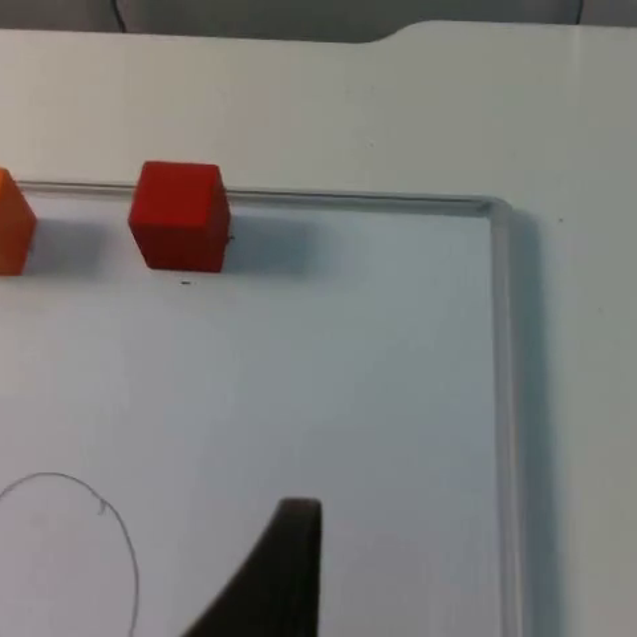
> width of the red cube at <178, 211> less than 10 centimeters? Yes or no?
yes
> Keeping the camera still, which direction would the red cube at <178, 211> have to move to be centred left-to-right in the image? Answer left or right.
right
